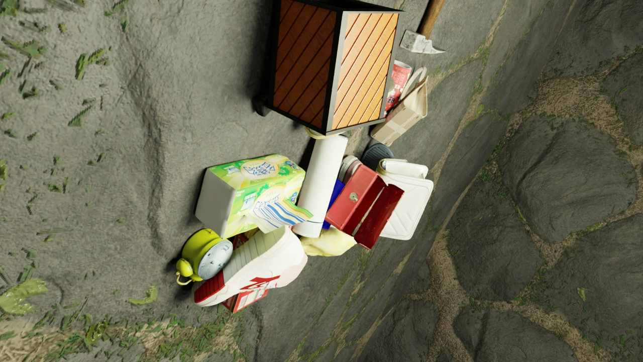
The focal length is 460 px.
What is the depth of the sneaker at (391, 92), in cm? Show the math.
Opposite edges: (306, 133), (396, 86)
Actual span across the view ≈ 21.0 cm
Span in the image = √((396 - 306)² + (133 - 86)²) = 102 px
Depth = focal length · actual span / span in the image = 460 · 21.0 / 102 = 94.7 cm
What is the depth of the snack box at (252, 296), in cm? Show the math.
Opposite edges: (253, 230), (238, 312)
Actual span across the view ≈ 17.7 cm
Span in the image = √((253 - 238)² + (312 - 230)²) = 83 px
Depth = focal length · actual span / span in the image = 460 · 17.7 / 83 = 98.1 cm
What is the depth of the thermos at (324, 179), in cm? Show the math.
Opposite edges: (335, 134), (304, 237)
Actual span across the view ≈ 22.9 cm
Span in the image = √((335 - 304)² + (237 - 134)²) = 108 px
Depth = focal length · actual span / span in the image = 460 · 22.9 / 108 = 97.5 cm
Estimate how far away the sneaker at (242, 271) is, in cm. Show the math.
Opposite edges: (193, 287), (307, 257)
Actual span across the view ≈ 22.8 cm
Span in the image = √((307 - 193)² + (287 - 257)²) = 118 px
Depth = focal length · actual span / span in the image = 460 · 22.8 / 118 = 88.9 cm
